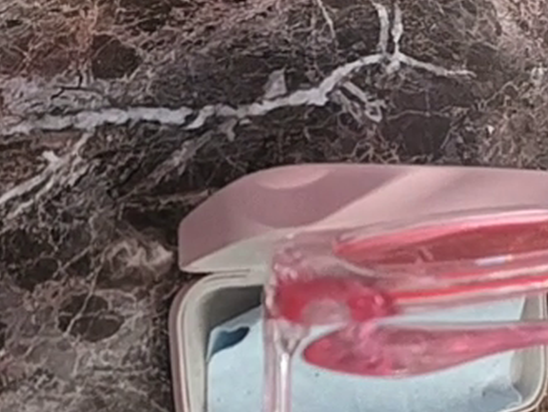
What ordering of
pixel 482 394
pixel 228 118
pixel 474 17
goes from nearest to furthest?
pixel 228 118
pixel 482 394
pixel 474 17

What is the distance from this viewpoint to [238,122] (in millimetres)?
196

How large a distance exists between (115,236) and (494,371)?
0.542 ft

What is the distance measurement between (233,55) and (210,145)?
0.035m

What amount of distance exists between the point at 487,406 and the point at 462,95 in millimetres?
135

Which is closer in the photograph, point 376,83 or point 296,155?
point 296,155

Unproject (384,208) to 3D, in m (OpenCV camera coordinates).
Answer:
(0.023, 0.000, 0.118)

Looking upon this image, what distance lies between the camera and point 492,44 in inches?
10.28

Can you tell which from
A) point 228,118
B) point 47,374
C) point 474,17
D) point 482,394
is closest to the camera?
point 47,374

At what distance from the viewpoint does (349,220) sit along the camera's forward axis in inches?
4.51

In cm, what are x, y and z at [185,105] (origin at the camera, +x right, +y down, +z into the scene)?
(-3.0, -3.4, 18.9)

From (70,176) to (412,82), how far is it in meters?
0.144

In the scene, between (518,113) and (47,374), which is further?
(518,113)

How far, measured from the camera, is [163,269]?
0.581ft

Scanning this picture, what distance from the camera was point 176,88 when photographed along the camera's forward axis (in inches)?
7.41

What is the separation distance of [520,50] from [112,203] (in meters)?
0.218

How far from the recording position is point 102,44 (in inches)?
7.05

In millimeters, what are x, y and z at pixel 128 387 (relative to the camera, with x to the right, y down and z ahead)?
(-45, 56, 167)

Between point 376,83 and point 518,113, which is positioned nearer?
point 376,83

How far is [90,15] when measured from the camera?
17.9cm

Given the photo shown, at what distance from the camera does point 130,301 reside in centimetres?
17.2

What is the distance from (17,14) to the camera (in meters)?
0.168

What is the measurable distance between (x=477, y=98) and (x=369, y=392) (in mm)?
142
